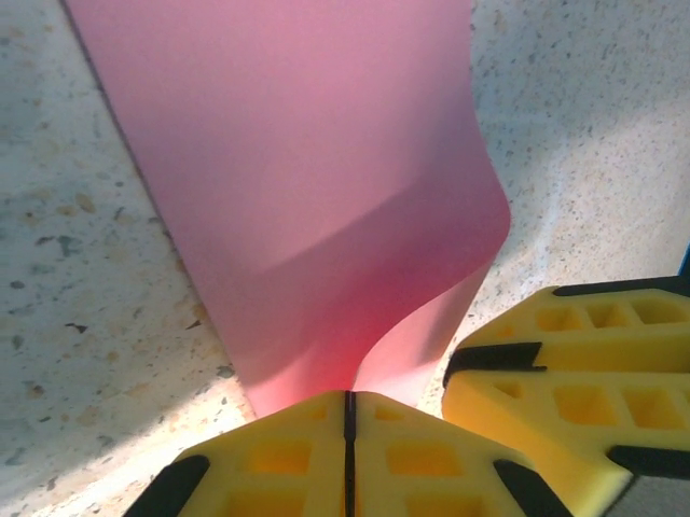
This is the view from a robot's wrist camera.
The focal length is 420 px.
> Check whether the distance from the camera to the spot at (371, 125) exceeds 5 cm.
Yes
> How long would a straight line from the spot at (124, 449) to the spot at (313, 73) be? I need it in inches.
3.5 in or so.
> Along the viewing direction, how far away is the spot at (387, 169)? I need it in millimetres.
The depth is 112 mm.
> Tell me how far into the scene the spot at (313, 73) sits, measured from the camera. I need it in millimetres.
It's about 88 mm away.
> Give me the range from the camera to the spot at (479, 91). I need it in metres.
It's about 0.127 m away.
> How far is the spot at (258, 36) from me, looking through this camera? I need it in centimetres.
7.7 cm.
